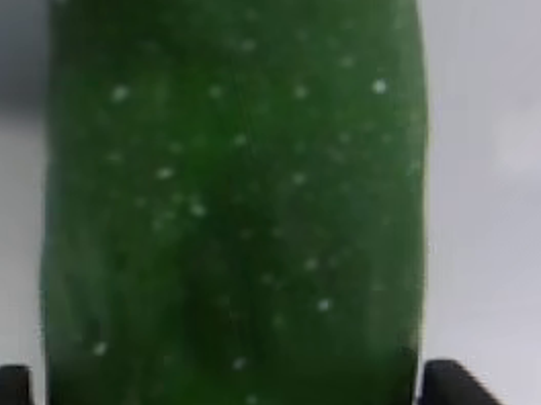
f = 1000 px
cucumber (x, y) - [230, 217]
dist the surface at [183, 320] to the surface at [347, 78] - 2.8 centimeters
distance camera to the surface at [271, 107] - 9.4 centimeters
